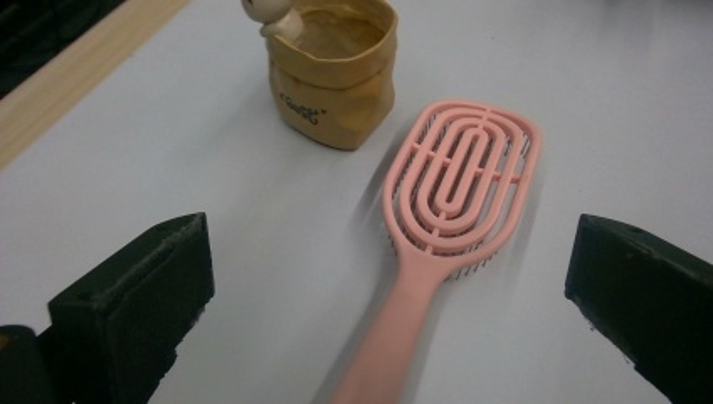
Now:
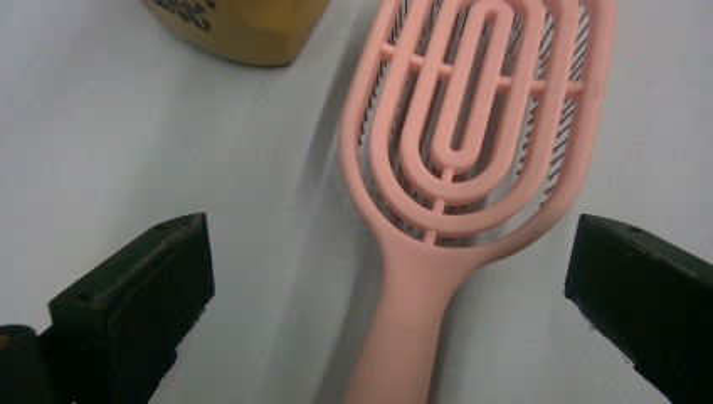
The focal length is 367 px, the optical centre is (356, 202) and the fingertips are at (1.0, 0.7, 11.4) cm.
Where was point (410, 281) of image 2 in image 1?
[414, 273]
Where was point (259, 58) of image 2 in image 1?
[339, 143]
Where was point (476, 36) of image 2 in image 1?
[466, 146]
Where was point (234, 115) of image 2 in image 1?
[316, 174]
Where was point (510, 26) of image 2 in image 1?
[486, 142]
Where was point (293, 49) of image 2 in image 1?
[359, 141]
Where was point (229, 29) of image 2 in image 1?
[326, 125]
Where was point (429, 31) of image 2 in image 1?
[440, 140]
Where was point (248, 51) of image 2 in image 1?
[333, 138]
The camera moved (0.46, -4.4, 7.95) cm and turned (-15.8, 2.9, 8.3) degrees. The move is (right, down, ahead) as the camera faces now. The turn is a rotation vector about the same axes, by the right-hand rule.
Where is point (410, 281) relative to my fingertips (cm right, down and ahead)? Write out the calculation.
Match in image 1: (414, 273)
Lens distortion: small
Corrected for the turn = (414, 273) rotated by (15.8, -2.9, -8.3) degrees = (397, 163)
Parallax in y = 163 - 281 = -118 px
Pixels from centre = 163 - 202 = -39 px
Depth = (focal length · move down - pixels from centre · move ahead) / parallax = (367 · (-4.4) - (-39) · 7.95) / (-118) = (-1614.8 - (-310.05)) / (-118) = -1304.75 / (-118) = 11.1 cm
Right of the camera = (x - centre x) · depth / focal length = (410 - 356) · 11.1 / 367 = 1.6 cm
Down from the camera = (y - centre y) · depth / focal length = (281 - 202) · 11.1 / 367 = 2.4 cm
Offset = (right, down, depth) - fingertips = (1.6, 2.4, 11.1) - (1.0, 0.7, 11.4) = (0.6, 1.7, -0.3) cm
Between the fingers? maybe
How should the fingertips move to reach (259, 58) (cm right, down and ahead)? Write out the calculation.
Match in image 1: (339, 143)
Lens distortion: small
Corrected for the turn = (339, 143) rotated by (15.8, -2.9, -8.3) degrees = (301, 36)
Parallax in x = 301 - 259 = 42 px
Pixels from centre = 301 - 356 = -55 px
Depth = (focal length · move right - pixels from centre · move ahead) / parallax = (367 · 0.46 - (-55) · 7.95) / 42 = (168.82 - (-437.25)) / 42 = 606.07 / 42 = 14.4 cm
Right of the camera = (x - centre x) · depth / focal length = (259 - 356) · 14.4 / 367 = -3.8 cm
Down from the camera = (y - centre y) · depth / focal length = (58 - 202) · 14.4 / 367 = -5.7 cm
Offset = (right, down, depth) - fingertips = (-3.8, -5.7, 14.4) - (1.0, 0.7, 11.4) = (-4.8, -6.4, 3.0) cm
Between the fingers? no
